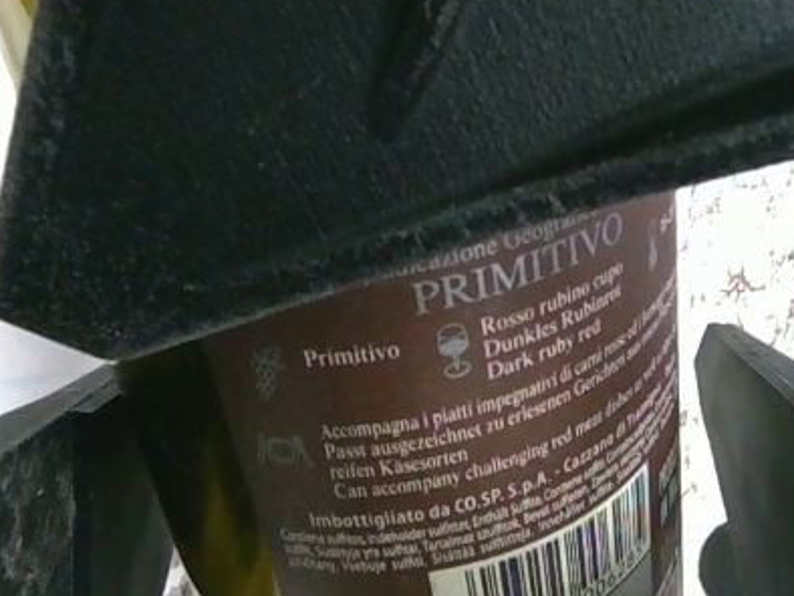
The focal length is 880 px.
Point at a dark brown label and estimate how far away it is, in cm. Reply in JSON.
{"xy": [448, 399], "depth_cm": 8.3}
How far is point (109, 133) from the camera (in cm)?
6.2
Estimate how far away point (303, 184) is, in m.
0.06
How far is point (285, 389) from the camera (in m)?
0.08
